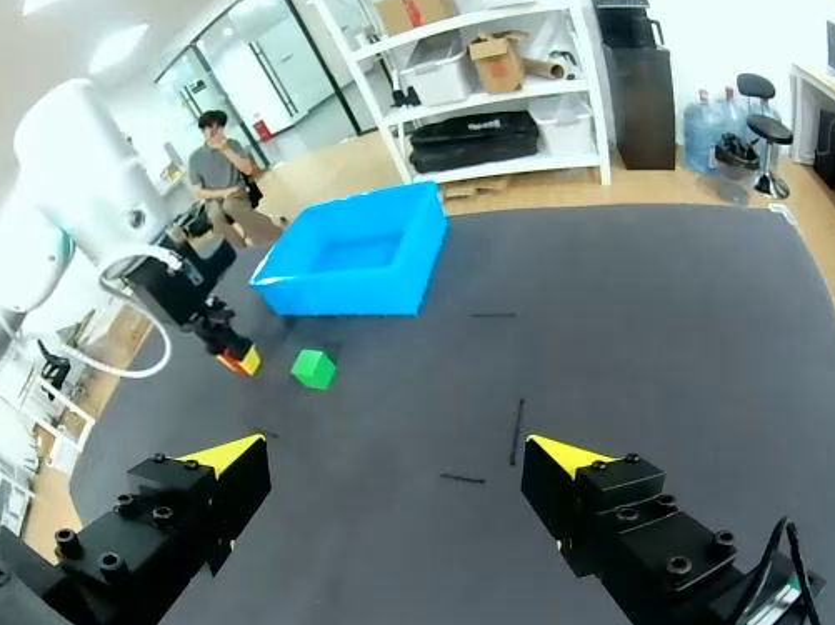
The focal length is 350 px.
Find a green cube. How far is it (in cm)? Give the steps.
Position in the image: (314, 369)
Opposite edges: (295, 359), (334, 378)
Apparent span = sqrt((334 - 295)^2 + (378 - 359)^2) = 43 px
Real span: about 4.7 cm
Depth = focal length * real span / apparent span = 350 * 4.7 / 43 = 38.3 cm
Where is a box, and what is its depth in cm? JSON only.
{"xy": [340, 295], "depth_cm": 39.1}
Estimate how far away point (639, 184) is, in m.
1.419
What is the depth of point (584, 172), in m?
1.631
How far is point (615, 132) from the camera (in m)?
1.536
